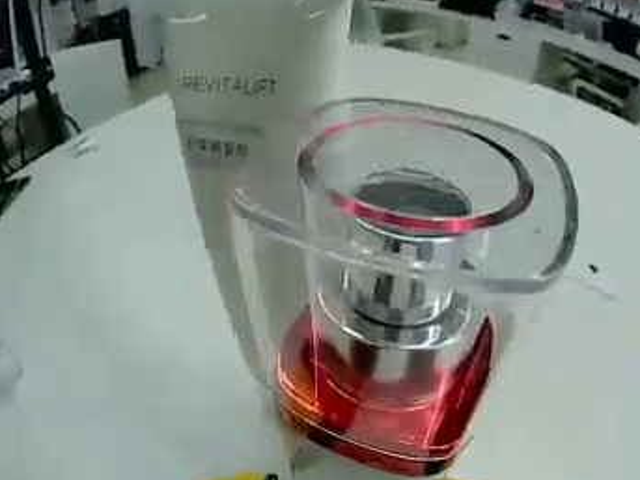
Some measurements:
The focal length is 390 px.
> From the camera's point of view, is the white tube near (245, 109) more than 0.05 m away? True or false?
True.
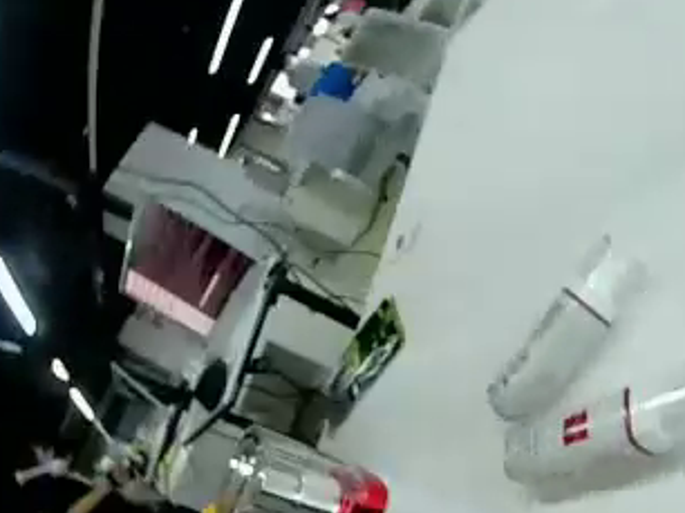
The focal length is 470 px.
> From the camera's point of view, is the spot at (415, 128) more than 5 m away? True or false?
False.
